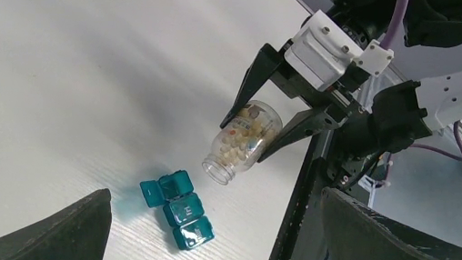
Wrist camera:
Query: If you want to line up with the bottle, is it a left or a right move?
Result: right
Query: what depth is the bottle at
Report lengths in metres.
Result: 0.366 meters
